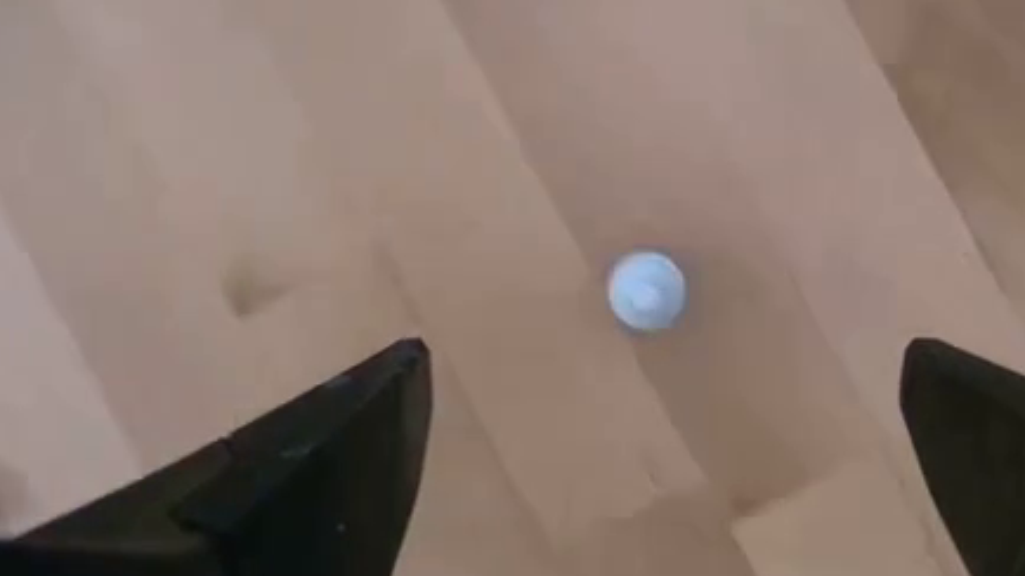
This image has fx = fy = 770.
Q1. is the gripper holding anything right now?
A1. No, the gripper fingers are open with nothing held between them.

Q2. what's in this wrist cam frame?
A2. A small round whitish-blue object sits on a light wood-plank surface, with two dark gripper fingers reaching in from the lower left and right.

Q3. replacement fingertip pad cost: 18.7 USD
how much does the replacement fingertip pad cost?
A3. The replacement fingertip pad costs 18.7 USD.

